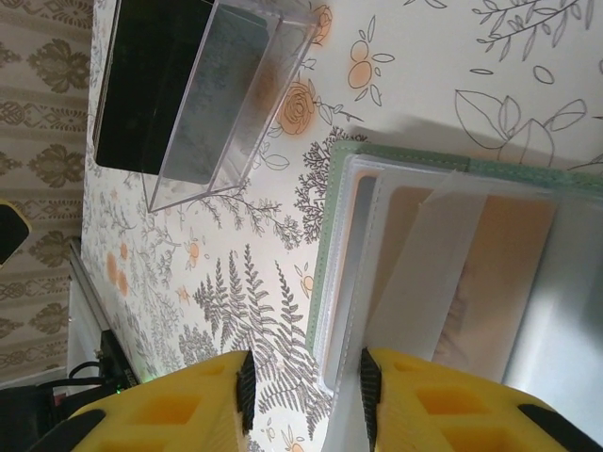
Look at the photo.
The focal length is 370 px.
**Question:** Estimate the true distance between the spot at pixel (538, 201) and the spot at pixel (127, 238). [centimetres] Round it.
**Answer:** About 39 centimetres.

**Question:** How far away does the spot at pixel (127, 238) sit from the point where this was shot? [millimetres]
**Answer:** About 392 millimetres.

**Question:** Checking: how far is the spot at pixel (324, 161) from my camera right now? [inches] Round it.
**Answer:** About 7 inches.

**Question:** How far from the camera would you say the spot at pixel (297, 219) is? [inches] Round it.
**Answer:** About 8 inches.

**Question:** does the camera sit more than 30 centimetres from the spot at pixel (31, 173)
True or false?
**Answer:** True.

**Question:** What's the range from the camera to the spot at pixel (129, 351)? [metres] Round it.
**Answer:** About 0.41 metres.

